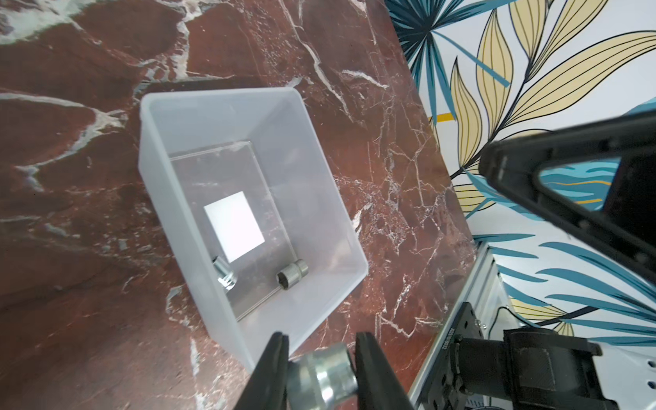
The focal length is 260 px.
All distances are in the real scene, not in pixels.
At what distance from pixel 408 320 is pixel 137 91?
1.197ft

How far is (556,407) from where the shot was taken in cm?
27.5

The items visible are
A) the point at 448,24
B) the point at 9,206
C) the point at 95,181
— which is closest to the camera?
the point at 9,206

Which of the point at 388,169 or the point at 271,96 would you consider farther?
the point at 388,169

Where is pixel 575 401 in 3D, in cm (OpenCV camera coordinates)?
(24.3, 18.0, 27.1)

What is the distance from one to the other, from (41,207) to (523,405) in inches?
17.84

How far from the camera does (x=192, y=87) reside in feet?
0.70

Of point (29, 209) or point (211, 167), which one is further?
point (211, 167)

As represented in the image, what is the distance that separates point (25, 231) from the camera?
134 mm

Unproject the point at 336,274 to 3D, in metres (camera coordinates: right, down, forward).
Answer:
(0.007, 0.053, 0.215)

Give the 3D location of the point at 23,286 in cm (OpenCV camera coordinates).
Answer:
(-15.5, 3.9, 13.0)

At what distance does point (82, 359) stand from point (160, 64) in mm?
192

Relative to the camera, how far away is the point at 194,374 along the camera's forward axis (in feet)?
0.57

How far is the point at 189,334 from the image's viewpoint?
176mm

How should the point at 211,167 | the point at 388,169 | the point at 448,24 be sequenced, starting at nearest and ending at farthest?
the point at 211,167
the point at 388,169
the point at 448,24

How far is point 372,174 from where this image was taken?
1.213 ft

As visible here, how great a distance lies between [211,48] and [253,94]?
0.368 feet

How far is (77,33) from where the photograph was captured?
16.6cm

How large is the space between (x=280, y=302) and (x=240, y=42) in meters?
0.24

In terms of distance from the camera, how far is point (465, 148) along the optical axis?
594 millimetres

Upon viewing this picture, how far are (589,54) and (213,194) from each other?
611 millimetres

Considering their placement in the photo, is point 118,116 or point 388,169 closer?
point 118,116

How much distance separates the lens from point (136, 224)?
0.17 m
